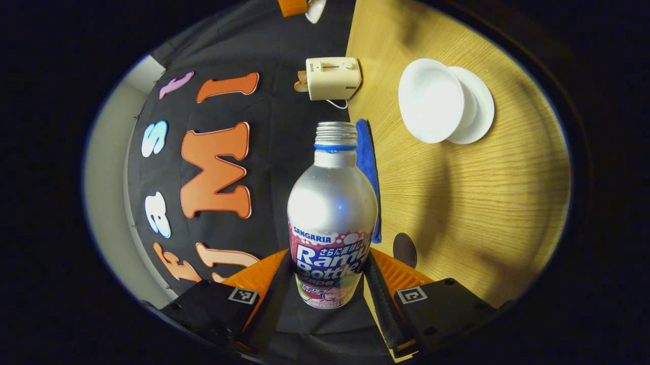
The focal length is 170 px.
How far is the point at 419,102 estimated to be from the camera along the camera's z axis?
4.69 inches

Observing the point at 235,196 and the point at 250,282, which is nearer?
the point at 250,282

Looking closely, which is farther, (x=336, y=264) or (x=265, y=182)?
(x=265, y=182)

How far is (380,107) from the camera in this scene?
0.311 meters

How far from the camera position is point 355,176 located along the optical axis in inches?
3.51

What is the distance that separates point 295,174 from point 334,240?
0.468 m

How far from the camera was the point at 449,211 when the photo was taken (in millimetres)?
148

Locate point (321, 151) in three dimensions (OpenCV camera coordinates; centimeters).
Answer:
(-0.2, -2.1, 8.8)

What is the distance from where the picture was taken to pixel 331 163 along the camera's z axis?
0.286 feet

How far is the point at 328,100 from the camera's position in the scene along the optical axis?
51.6 cm

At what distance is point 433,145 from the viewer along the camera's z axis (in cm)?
16.9

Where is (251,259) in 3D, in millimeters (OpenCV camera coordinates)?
(-253, 290, 462)

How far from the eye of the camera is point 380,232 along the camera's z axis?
365mm

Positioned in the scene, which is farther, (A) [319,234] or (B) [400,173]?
(B) [400,173]

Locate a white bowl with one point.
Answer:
(431, 104)

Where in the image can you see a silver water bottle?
[332, 203]

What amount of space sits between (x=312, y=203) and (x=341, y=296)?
103 millimetres

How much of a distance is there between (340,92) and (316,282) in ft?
1.799

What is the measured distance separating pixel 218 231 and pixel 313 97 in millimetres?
609

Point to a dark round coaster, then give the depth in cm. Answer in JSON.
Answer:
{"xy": [404, 250], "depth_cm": 24.5}
